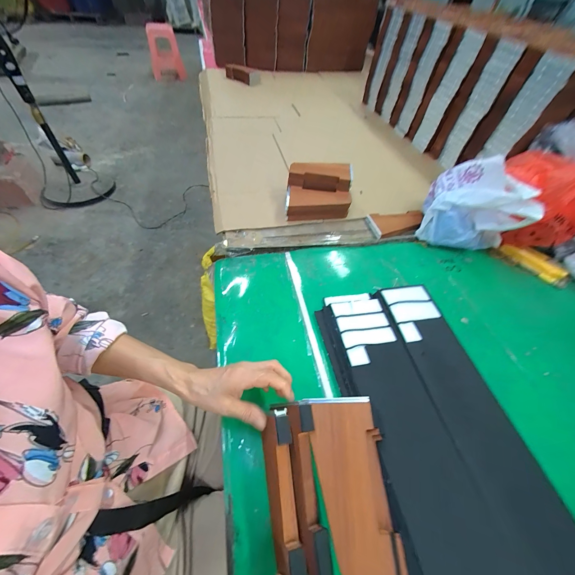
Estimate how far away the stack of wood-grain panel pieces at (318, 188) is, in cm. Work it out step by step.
Edge pixels: (286, 195), (351, 196)
Real size: about 15.9 cm
Size in pixels = sqrt((351 - 286)^2 + (196 - 195)^2) = 65 px
Focal length: about 250 px
Depth = focal length * real size / size in pixels = 250 * 15.9 / 65 = 61.2 cm
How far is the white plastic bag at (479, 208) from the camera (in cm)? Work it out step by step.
Edge pixels: (423, 207), (544, 208)
Real size: about 26.7 cm
Size in pixels = sqrt((544 - 423)^2 + (208 - 207)^2) = 121 px
Depth = focal length * real size / size in pixels = 250 * 26.7 / 121 = 55.2 cm
